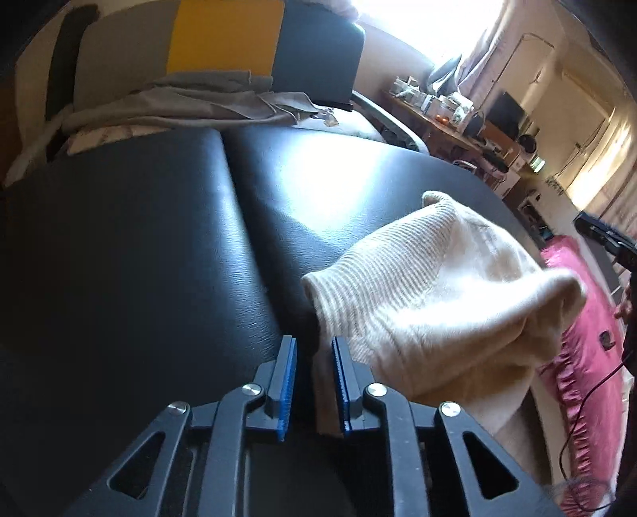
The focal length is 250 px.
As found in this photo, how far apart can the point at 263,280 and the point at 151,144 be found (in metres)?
0.304

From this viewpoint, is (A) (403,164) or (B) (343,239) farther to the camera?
(A) (403,164)

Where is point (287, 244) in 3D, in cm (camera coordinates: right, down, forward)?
(-2.4, -3.0, 23.0)

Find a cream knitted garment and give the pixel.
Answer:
(430, 302)

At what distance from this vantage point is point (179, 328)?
164mm

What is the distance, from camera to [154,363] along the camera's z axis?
143mm

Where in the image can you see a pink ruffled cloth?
[577, 358]

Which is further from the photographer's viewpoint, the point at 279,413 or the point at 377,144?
the point at 377,144

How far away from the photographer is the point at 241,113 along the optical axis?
53.6cm

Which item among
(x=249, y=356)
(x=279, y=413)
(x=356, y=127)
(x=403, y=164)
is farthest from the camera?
(x=356, y=127)

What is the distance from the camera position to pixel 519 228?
601 millimetres

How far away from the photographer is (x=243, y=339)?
0.175 meters

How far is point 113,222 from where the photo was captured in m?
0.191

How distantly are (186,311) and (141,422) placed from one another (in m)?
0.096

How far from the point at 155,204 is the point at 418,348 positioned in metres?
0.276

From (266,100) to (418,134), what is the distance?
90.2 centimetres

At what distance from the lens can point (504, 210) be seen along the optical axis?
621 mm

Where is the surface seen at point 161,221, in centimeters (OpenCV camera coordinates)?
(-15.2, -5.5, 20.9)

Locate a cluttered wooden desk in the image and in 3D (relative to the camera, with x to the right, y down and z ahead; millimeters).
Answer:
(450, 115), at (812, -950, 1048)

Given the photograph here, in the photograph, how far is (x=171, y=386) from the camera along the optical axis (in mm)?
139

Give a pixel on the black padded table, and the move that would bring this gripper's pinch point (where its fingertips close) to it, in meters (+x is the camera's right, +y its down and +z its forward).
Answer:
[159,247], offset (-0.141, -0.062, 0.063)
